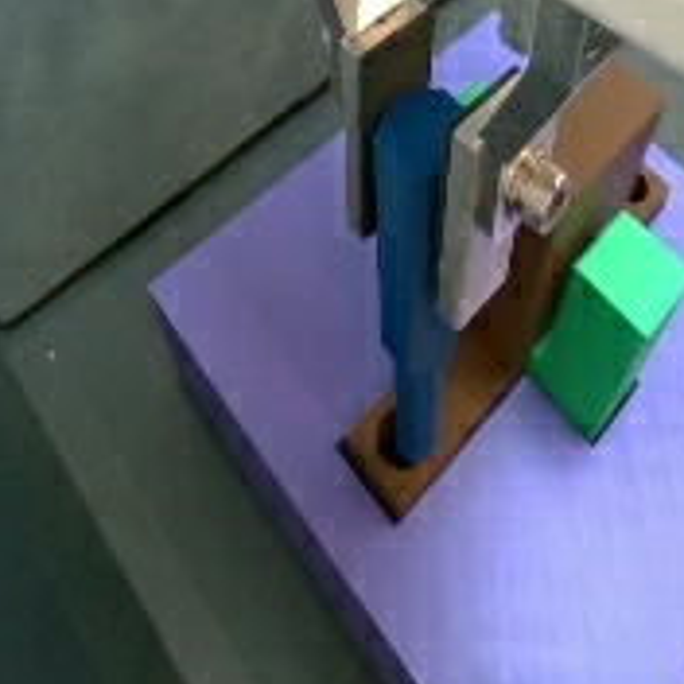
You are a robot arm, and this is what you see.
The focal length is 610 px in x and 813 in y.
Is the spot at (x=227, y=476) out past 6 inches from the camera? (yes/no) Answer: Yes
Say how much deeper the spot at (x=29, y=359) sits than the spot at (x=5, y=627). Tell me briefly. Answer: It's 5.4 inches deeper.
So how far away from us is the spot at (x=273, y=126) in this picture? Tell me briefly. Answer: Its depth is about 15.4 inches.
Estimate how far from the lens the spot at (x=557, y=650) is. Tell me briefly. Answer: Roughly 7.9 inches.
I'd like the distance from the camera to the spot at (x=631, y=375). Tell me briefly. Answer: It's roughly 8.4 inches from the lens.
